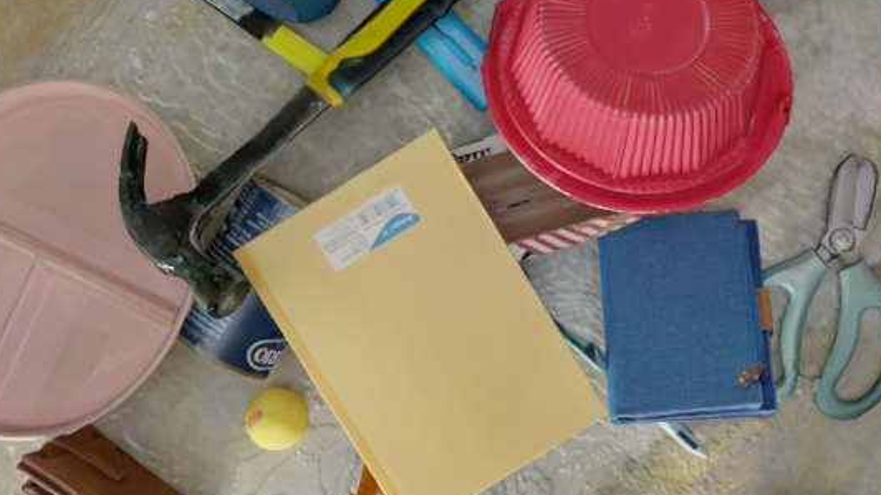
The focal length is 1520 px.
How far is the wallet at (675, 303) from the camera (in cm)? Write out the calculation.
Endpoints: (688, 212), (686, 420)
True span ≈ 13.0 cm
Span in the image = √((688 − 686)² + (420 − 212)²) = 208 px
Depth = focal length × true span / span in the image = 1520 × 13.0 / 208 = 95.0 cm
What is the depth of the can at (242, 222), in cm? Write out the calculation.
Endpoints: (282, 187), (224, 367)
True span ≈ 11.9 cm
Span in the image = √((282 − 224)² + (367 − 187)²) = 189 px
Depth = focal length × true span / span in the image = 1520 × 11.9 / 189 = 95.7 cm
